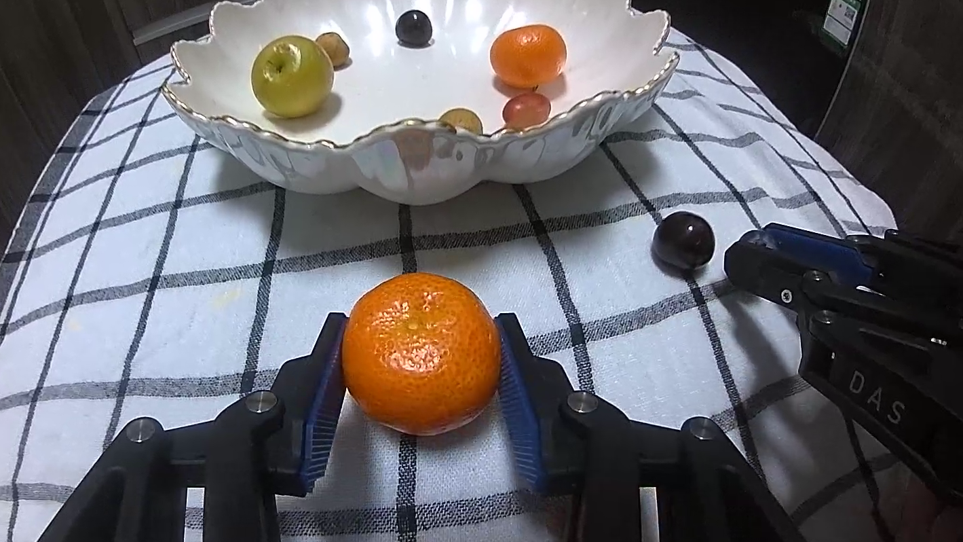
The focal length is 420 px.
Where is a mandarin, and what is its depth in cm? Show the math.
Position in the image: (419, 336)
Edge pixels: (342, 353), (499, 353)
Apparent size = 499 - 342 = 157 px
True size: about 4.0 cm
Depth = focal length * true size / apparent size = 420 * 4.0 / 157 = 10.7 cm
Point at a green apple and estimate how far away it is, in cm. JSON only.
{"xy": [291, 69], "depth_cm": 20.9}
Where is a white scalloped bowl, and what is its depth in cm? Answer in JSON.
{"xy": [378, 136], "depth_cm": 11.8}
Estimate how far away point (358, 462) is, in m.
0.117
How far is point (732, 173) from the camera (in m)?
0.189
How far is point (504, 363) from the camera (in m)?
0.100
